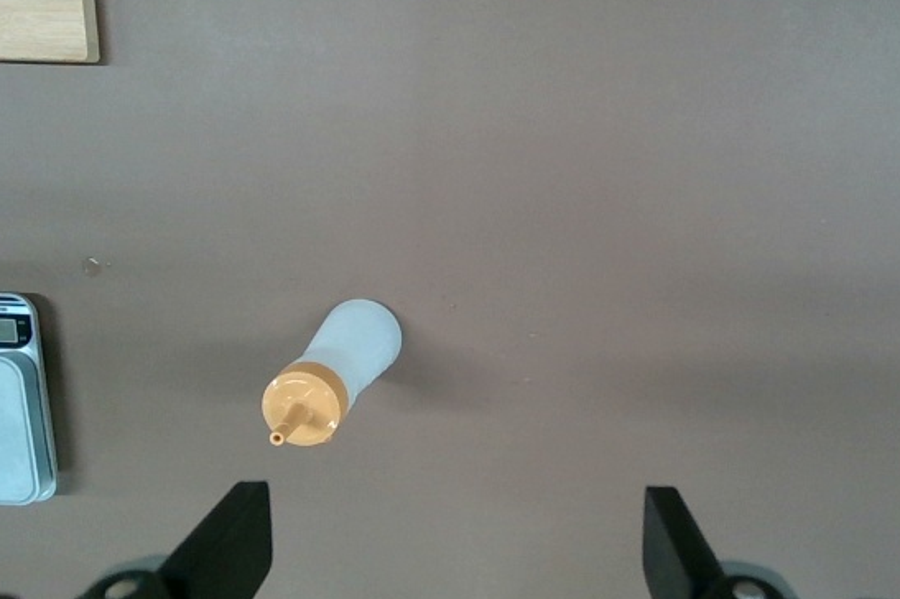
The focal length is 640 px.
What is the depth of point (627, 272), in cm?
54.9
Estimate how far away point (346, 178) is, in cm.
54.3
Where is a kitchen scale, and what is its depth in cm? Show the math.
Position in the image: (15, 463)
Edges: (15, 295), (15, 504)
Size in pixels = 504 - 295 = 209 px
True size ≈ 19.7 cm
Depth = focal length · true size / size in pixels = 640 · 19.7 / 209 = 60.3 cm
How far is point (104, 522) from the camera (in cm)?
62.7
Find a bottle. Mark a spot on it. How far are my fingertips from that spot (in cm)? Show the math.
Where the fingertips would meet: at (462, 499), depth ≈ 16.4 cm
Bottle: at (356, 343), depth ≈ 48.5 cm
Forward = object depth - fingertip depth = 48.5 - 16.4 = 32.1 cm
Right of the fingertips ≈ -10.2 cm
Down from the fingertips ≈ -0.2 cm
Distance = √(forward² + right² + down²) = √(32.1² + (-10.2)² + (-0.2)²) = 33.7 cm
